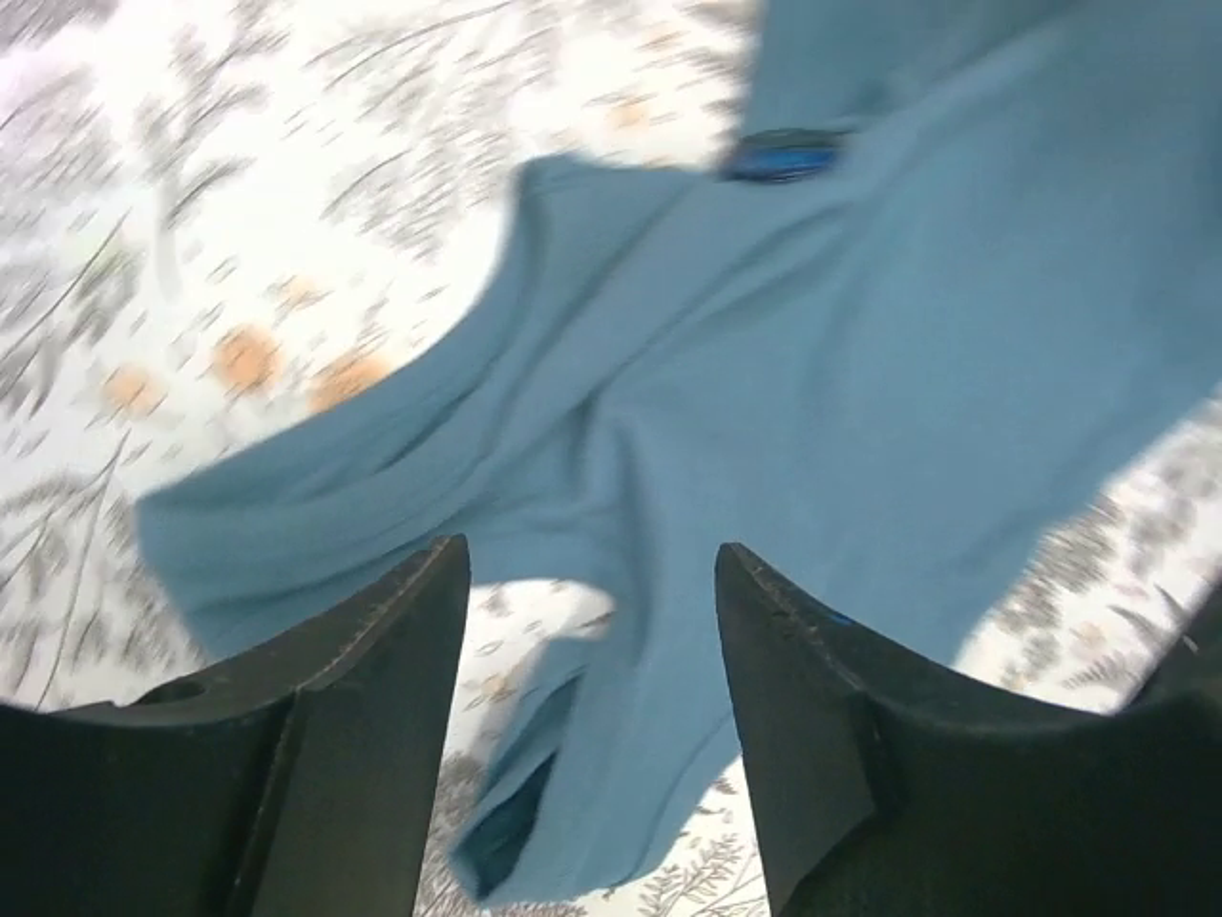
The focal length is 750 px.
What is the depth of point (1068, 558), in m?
0.337
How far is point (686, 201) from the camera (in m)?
0.276
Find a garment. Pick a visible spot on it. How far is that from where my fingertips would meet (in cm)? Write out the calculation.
Where the fingertips would meet: at (589, 556), depth ~ 14.9 cm
Garment: at (867, 371), depth ~ 30.3 cm
Ahead = object depth - fingertip depth = 30.3 - 14.9 = 15.4 cm
Right of the fingertips ~ 11.2 cm
Down from the fingertips ~ -5.6 cm
Straight-line distance = sqrt(ahead**2 + right**2 + down**2) = sqrt(15.4**2 + 11.2**2 + (-5.6)**2) = 19.8 cm
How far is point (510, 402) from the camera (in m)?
0.267
